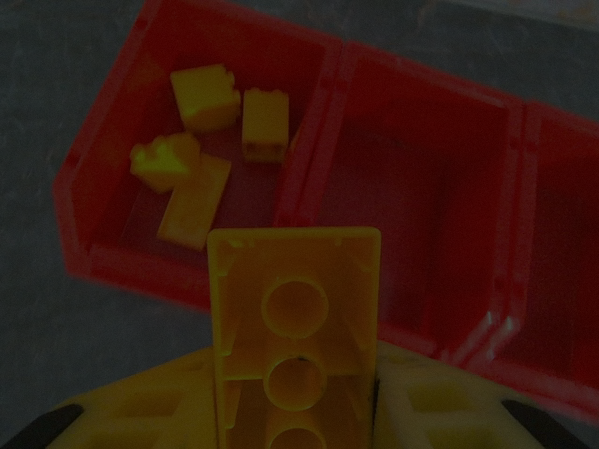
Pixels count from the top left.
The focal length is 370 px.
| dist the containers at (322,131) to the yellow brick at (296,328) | 15.2 centimeters |
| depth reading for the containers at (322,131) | 20.7 centimeters |
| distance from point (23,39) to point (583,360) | 48.6 centimeters |
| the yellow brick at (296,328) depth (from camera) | 7.5 centimeters |
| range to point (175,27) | 23.7 centimeters |
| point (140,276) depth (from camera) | 21.7 centimeters |
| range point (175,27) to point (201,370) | 23.4 centimeters |
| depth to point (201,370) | 7.6 centimeters |
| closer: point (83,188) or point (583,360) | point (83,188) |
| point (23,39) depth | 28.6 centimeters |
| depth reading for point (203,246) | 25.1 centimeters |
